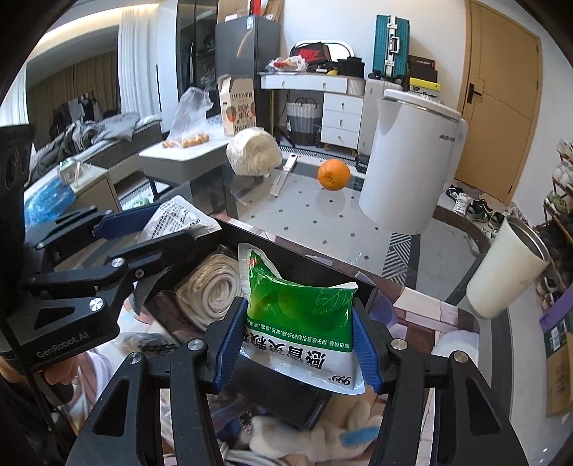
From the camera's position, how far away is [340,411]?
15.1 centimetres

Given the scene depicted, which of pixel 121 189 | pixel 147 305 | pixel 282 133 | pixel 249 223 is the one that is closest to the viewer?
pixel 147 305

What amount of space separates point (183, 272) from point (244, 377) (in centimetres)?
11.7

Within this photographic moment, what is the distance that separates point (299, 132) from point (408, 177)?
1.950 meters

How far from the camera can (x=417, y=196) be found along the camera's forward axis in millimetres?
300

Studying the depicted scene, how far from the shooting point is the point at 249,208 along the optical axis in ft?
1.223

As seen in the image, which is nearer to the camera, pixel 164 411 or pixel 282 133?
pixel 164 411

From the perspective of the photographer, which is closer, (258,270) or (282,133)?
(258,270)

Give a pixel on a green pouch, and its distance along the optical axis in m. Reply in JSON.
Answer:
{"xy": [299, 323], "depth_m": 0.101}

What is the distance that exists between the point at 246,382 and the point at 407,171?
332mm

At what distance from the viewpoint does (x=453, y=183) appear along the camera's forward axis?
1.711m

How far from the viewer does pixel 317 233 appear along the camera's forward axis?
33.1 centimetres

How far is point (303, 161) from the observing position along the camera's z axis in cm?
54.2

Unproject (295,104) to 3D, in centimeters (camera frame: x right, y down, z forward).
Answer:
(-1.5, -133.9, 173.9)

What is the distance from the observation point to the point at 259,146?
0.440 metres

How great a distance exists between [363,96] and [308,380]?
1.939m

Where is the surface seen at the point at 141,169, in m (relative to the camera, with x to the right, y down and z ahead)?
(-1.304, -0.664, 1.410)

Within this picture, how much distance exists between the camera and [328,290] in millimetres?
106

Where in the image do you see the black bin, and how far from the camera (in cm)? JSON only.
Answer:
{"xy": [287, 255], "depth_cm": 19.4}
